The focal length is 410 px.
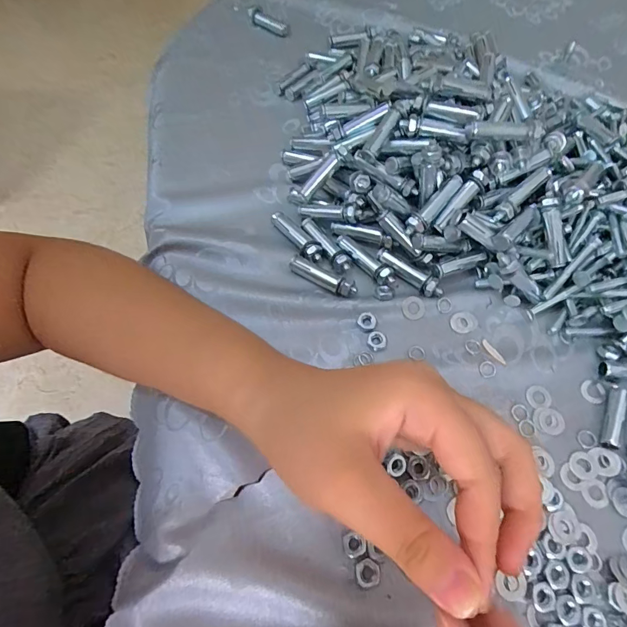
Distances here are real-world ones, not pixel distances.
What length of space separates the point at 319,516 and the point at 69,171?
1.540 meters

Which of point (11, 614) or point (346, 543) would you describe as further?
point (11, 614)

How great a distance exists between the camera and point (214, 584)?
22.1cm

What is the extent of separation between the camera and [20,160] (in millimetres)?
1423

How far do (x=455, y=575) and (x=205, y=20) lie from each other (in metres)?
0.565

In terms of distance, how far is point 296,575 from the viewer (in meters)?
0.223

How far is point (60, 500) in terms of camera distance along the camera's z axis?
37.4cm

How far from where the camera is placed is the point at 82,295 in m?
0.250

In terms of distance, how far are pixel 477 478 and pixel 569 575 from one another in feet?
0.455

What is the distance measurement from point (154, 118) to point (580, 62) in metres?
0.446

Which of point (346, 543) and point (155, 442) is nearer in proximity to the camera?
point (346, 543)

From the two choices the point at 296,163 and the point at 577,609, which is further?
the point at 296,163

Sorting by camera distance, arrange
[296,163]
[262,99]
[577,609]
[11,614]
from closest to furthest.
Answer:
[577,609] < [11,614] < [296,163] < [262,99]

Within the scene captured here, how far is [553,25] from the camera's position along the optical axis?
0.457 metres

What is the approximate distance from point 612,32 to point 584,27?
0.032 metres

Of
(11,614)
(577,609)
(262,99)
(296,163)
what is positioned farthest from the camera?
(262,99)

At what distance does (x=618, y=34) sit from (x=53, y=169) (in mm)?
1555

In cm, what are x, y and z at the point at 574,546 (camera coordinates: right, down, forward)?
(14.6, 13.0, 21.6)

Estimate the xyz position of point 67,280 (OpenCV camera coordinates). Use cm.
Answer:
(-14.9, -2.0, 26.0)

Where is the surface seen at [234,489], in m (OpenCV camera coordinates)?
(-0.046, 0.104, 0.243)

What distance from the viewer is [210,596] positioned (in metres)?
0.219

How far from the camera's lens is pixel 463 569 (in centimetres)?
12.9

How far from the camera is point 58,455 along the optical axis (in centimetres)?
41.4
